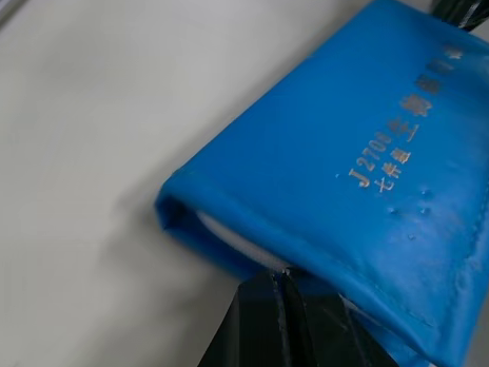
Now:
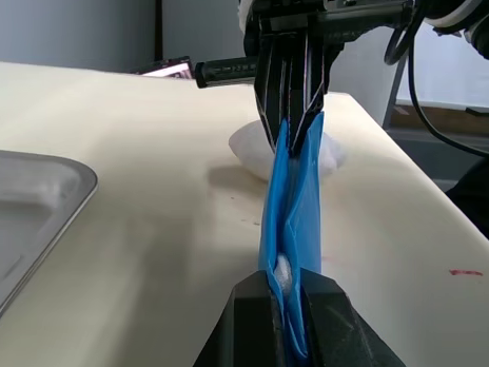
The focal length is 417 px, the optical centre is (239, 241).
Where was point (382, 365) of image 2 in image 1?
on the gripper
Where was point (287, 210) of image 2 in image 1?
on the gripper
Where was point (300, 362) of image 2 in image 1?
on the gripper
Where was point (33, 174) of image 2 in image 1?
out of view
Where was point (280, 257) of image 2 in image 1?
on the gripper
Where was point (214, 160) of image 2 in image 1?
out of view
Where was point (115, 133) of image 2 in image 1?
out of view
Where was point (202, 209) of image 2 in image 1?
out of view
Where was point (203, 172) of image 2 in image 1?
out of view
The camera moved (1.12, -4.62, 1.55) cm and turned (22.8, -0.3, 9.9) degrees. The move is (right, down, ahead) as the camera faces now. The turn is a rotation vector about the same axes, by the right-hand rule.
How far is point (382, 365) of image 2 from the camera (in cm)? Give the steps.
In image 1: it moves with the camera, so can't triangulate
Estimated depth ~ 6.5 cm
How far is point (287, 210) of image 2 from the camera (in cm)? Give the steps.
In image 1: it moves with the camera, so can't triangulate
Estimated depth ~ 11.0 cm
